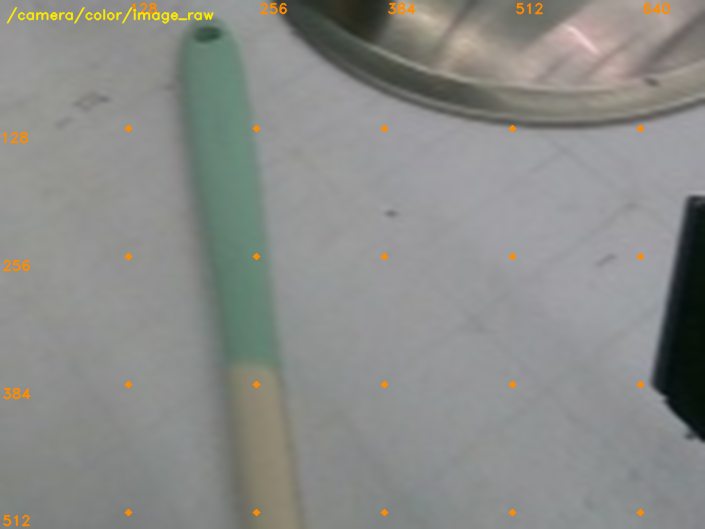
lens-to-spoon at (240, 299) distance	176 millimeters.
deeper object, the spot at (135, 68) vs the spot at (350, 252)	The spot at (135, 68).
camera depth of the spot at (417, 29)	224 millimeters.
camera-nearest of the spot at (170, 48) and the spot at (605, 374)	The spot at (605, 374).
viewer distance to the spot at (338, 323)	180 millimeters.
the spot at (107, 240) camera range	188 millimeters.
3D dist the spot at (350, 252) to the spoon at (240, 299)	28 millimeters.
